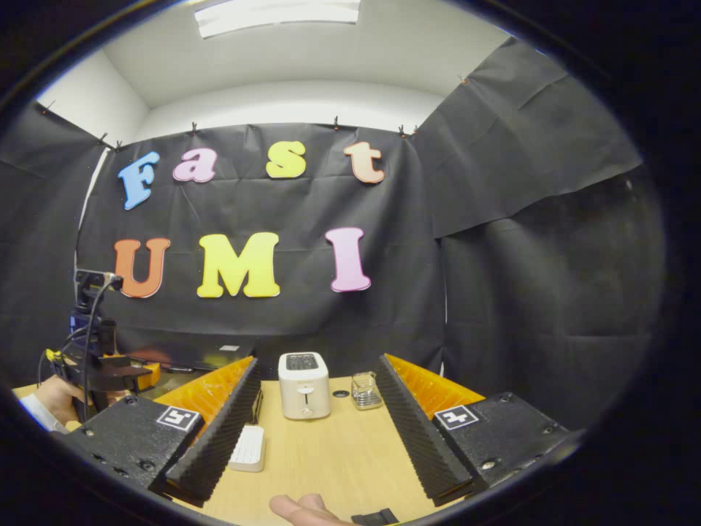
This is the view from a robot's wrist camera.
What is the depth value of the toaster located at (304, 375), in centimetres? Around 53.8 centimetres
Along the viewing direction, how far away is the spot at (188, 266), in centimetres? Around 83.2 centimetres
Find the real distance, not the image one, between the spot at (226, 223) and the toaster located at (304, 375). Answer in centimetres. Around 78.8 centimetres
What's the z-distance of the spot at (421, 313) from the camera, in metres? Around 1.022 metres
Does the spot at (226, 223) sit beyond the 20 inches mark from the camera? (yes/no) Yes
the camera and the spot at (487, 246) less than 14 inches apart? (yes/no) No
